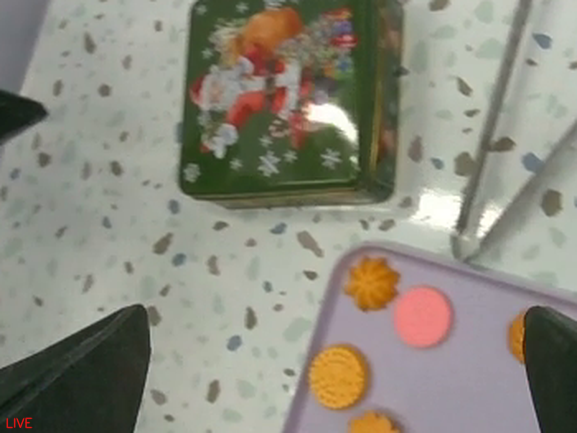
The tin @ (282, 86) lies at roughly 494 mm from the camera.
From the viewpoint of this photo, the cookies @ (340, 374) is 479 mm away.
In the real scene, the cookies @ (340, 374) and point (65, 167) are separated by 398 mm, point to point.
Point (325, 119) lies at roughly 471 mm from the camera.
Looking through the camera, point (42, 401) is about 99 mm away.
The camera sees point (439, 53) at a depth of 504 mm.
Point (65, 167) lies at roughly 711 mm from the camera.
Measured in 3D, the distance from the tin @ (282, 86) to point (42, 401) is 415 mm.
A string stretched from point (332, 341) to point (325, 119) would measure 170 mm.
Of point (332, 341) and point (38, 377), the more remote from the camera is point (332, 341).
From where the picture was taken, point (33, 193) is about 731 mm away.
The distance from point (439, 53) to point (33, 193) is 466 mm.
